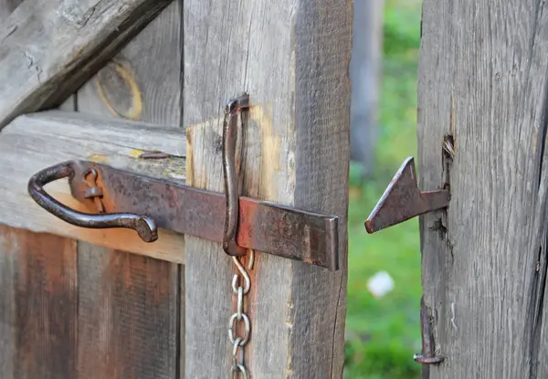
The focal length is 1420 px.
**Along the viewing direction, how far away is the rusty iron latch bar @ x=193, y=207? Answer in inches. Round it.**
Somewhere near 43 inches.

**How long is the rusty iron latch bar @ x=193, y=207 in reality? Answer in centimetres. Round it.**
It's 24 centimetres long.

